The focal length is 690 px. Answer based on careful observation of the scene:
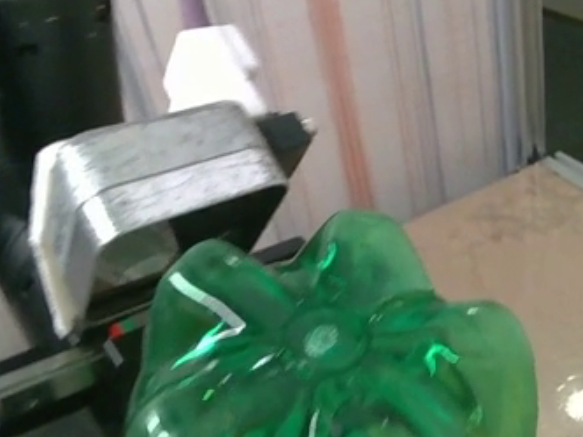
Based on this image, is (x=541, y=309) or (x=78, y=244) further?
(x=541, y=309)

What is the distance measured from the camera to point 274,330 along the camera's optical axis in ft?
0.330

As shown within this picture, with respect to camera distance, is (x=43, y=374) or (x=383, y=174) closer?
(x=43, y=374)

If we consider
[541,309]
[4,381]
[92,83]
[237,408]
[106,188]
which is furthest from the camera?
[541,309]

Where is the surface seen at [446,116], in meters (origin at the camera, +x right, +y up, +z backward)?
(0.203, 0.133, -0.892)

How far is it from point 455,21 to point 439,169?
20.2 centimetres

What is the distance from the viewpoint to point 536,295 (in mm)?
717

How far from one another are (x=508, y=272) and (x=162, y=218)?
0.680m

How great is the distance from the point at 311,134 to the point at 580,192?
76.7 centimetres

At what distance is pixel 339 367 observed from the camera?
9.5 centimetres

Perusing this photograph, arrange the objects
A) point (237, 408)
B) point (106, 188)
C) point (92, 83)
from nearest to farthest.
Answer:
point (237, 408), point (106, 188), point (92, 83)

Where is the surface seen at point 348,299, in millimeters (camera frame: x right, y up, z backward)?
(8, -12, -103)

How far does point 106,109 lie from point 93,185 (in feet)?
0.317

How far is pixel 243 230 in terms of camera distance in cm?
15.5

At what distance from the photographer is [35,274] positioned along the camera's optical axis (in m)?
0.214

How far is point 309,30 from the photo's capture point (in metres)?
0.762

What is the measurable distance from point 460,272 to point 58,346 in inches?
24.99

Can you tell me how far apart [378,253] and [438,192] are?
2.827ft

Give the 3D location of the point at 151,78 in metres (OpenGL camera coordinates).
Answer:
(-0.146, 0.148, -0.718)

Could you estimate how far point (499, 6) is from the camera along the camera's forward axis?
82.9 centimetres

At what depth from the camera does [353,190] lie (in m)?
0.891

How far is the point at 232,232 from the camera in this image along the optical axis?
6.03 inches
